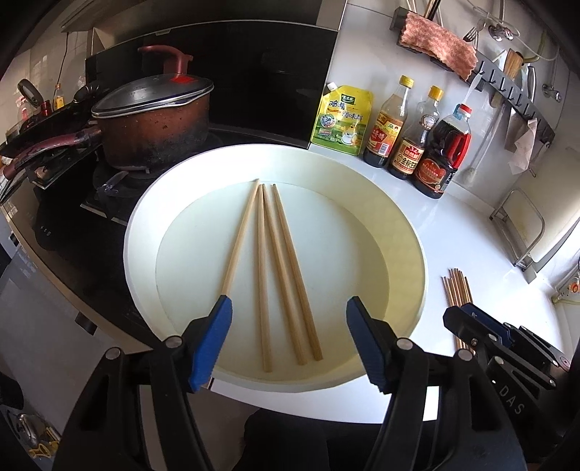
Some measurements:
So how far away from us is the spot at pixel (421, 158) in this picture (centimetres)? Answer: 45.7 centimetres
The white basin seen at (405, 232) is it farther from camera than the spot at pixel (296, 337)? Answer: yes
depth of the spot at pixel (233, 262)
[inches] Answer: 8.4 inches
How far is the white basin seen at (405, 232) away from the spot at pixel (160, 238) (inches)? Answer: 10.8 inches
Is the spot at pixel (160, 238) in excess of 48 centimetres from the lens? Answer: no
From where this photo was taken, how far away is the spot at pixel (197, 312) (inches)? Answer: 6.9 inches
